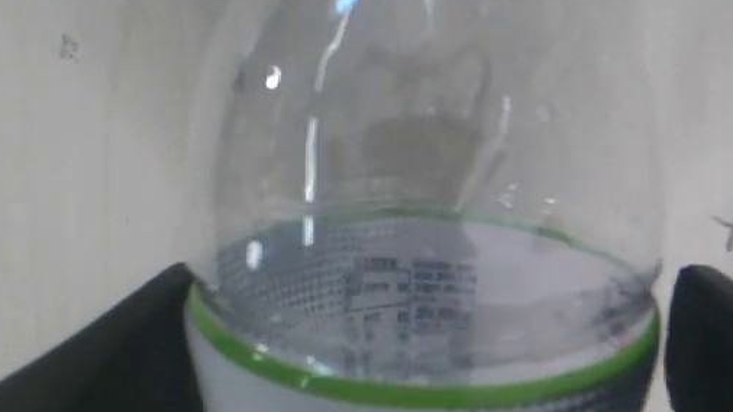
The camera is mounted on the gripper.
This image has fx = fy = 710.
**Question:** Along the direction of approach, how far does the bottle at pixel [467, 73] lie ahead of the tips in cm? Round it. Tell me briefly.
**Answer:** Roughly 4 cm.

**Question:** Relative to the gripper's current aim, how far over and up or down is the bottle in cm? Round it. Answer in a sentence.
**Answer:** Shift 0 cm right and 3 cm up.

